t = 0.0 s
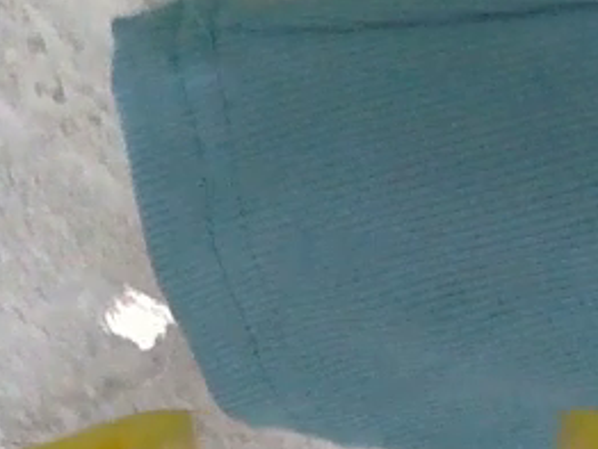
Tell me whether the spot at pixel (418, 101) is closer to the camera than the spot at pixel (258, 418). yep
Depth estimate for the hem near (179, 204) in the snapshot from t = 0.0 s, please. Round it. 16 centimeters
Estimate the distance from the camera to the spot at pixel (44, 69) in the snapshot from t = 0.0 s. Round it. 17 centimeters
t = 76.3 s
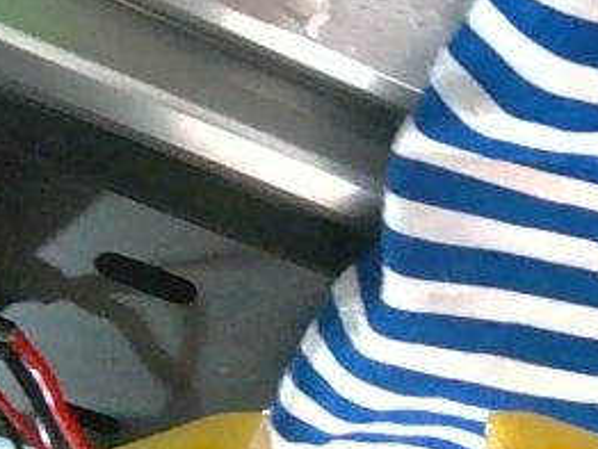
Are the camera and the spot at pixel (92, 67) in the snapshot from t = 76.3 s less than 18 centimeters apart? yep
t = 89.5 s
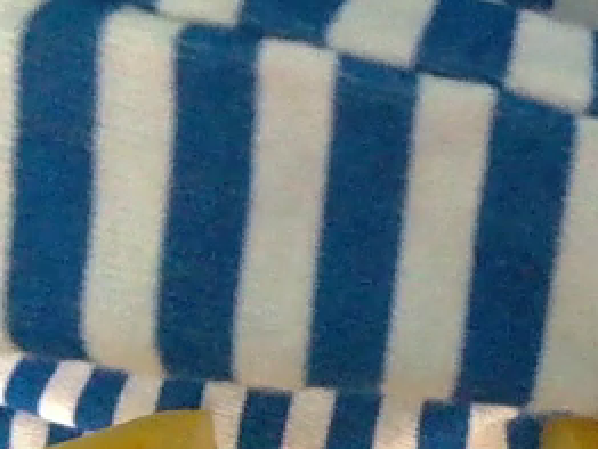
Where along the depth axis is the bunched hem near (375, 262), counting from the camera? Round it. 7 centimeters
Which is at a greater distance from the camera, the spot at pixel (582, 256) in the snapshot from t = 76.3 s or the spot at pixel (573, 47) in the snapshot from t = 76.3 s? the spot at pixel (582, 256) in the snapshot from t = 76.3 s
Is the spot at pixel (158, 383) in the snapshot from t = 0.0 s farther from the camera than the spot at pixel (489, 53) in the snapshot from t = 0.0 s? yep
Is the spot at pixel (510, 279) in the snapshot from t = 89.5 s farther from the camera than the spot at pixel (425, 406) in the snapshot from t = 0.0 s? nope
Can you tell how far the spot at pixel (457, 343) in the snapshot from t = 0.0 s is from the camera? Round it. 15 centimeters
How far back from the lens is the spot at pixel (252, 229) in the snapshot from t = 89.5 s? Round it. 7 centimeters
